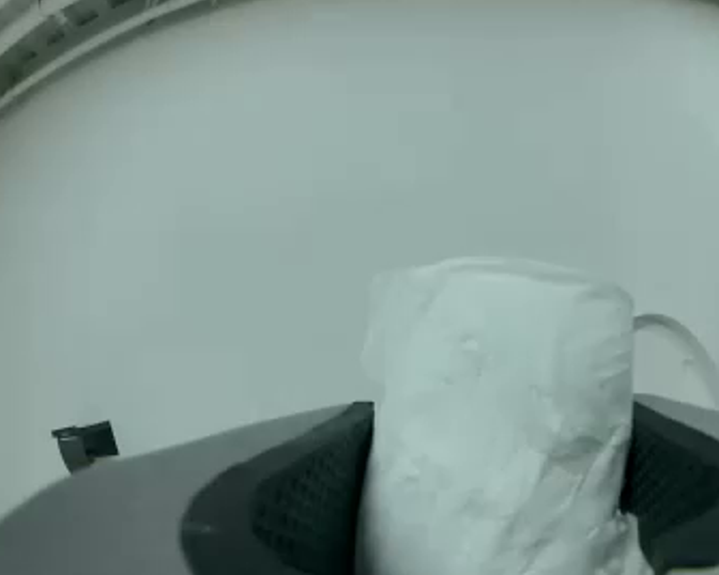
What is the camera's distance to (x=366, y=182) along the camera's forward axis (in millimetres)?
879

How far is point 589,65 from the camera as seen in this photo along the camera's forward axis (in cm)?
83.0

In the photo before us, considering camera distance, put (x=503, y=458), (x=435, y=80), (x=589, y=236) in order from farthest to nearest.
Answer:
(x=435, y=80) → (x=589, y=236) → (x=503, y=458)

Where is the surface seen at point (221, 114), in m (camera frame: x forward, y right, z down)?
(1.009, -0.481, -0.533)

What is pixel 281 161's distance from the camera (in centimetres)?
93.8

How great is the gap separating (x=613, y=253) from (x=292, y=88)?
44.80 inches

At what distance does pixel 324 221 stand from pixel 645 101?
4.135 feet

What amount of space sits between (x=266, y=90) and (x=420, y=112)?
0.52m

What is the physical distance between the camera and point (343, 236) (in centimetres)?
86.8

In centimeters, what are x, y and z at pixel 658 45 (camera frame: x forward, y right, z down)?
(79.3, 127.6, -113.9)

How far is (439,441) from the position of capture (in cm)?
6.9

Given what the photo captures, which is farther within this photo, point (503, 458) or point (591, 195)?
point (591, 195)

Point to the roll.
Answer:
[495,494]

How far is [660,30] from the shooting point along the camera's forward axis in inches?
31.64

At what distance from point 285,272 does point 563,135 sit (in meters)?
0.93

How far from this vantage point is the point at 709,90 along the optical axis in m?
0.71

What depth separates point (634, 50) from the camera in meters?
0.81

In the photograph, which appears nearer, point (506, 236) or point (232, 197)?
point (506, 236)
